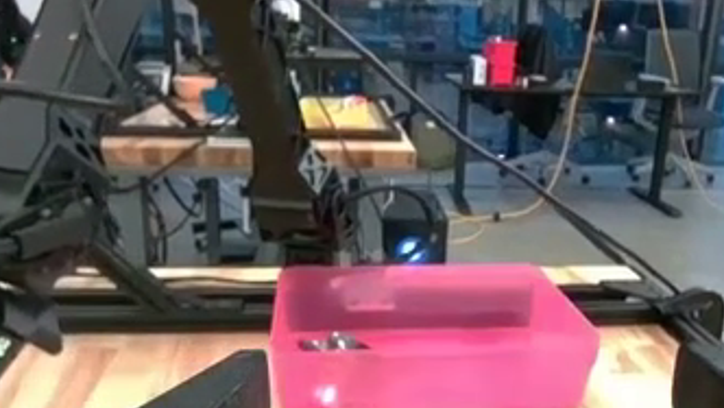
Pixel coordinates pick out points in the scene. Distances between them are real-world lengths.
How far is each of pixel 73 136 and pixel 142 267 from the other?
0.35 metres

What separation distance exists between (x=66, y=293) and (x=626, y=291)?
0.59 meters

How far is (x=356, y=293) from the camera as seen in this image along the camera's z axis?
69.1 centimetres

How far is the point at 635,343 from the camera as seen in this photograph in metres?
0.67

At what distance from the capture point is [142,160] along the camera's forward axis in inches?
67.25

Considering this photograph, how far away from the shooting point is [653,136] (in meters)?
4.54

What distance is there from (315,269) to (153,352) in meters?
0.17

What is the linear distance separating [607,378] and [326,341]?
25.9cm

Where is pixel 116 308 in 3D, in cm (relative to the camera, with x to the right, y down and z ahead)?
(-23.9, 10.4, 71.1)

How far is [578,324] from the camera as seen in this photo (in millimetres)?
563

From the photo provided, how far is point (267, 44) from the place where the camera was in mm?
554

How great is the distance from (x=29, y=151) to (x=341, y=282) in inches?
14.66

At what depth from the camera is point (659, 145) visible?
14.008 ft

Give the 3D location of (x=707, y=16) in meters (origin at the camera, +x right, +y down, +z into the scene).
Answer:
(2.209, -1.199, 4.452)

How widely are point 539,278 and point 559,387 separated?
0.540 feet

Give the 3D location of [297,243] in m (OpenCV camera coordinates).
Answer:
(-0.061, 0.039, 0.695)

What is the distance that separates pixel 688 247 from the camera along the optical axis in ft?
12.09

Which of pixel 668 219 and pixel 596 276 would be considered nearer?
pixel 596 276

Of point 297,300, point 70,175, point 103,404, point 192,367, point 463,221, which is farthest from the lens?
point 463,221

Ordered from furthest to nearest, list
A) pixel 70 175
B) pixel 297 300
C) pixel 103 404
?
1. pixel 297 300
2. pixel 103 404
3. pixel 70 175

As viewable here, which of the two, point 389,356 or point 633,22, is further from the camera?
point 633,22

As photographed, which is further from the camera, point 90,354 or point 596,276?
point 596,276

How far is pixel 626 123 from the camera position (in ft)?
15.09
